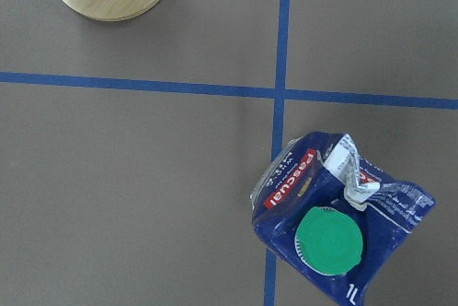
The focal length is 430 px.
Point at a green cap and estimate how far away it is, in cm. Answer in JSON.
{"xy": [328, 237], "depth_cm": 20.9}
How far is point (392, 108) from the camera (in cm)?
41.3
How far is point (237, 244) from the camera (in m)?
0.397
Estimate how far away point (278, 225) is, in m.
0.213
